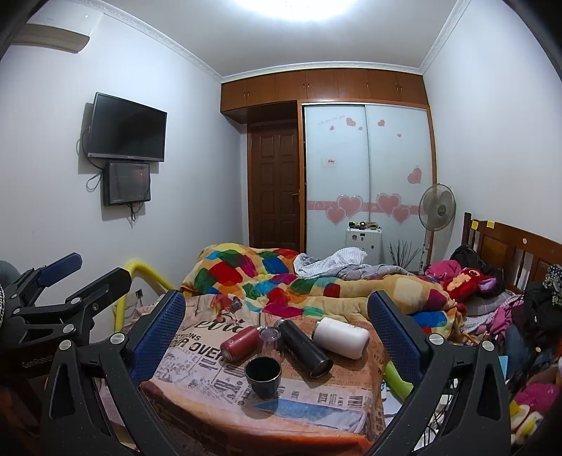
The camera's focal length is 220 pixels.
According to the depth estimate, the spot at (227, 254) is 4 feet from the camera.
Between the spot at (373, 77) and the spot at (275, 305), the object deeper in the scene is the spot at (373, 77).
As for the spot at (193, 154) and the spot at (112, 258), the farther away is the spot at (193, 154).
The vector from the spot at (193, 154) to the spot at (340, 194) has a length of 5 feet.
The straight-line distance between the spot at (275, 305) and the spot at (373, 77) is 8 feet.
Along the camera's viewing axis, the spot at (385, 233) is 7 feet out.
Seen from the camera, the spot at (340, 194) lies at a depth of 7 feet.
